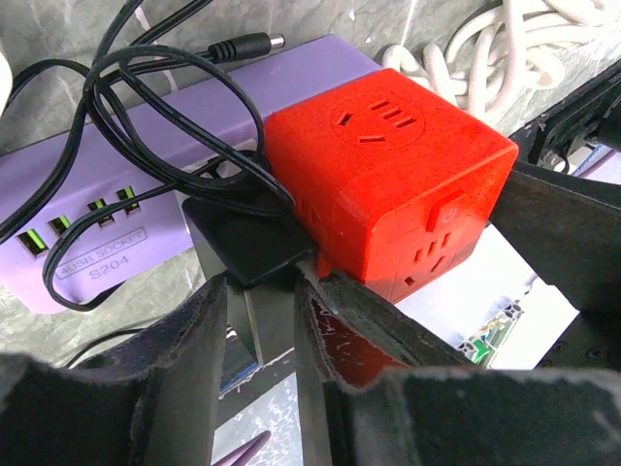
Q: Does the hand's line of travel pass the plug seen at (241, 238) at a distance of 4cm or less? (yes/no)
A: Yes
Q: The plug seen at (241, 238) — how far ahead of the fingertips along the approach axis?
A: 0.6cm
